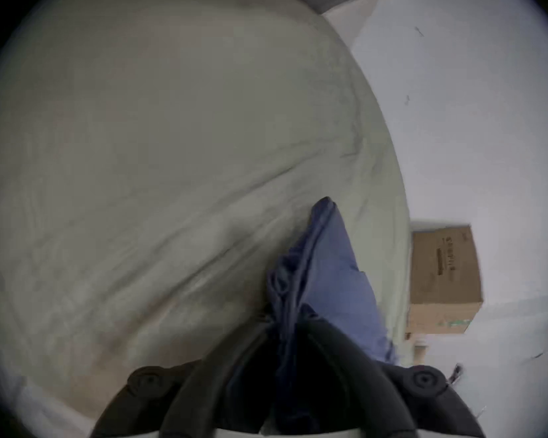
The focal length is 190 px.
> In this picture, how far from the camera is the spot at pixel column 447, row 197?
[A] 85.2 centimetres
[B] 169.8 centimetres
[A]
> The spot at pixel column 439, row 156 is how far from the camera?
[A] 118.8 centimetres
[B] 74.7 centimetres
[B]
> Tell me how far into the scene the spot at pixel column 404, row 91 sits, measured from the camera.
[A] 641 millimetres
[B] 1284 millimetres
[A]
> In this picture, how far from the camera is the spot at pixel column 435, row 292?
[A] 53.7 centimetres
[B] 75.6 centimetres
[B]
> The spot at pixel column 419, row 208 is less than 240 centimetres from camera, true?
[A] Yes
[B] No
[A]
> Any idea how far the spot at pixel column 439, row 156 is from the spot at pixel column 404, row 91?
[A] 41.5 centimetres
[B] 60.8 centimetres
[A]
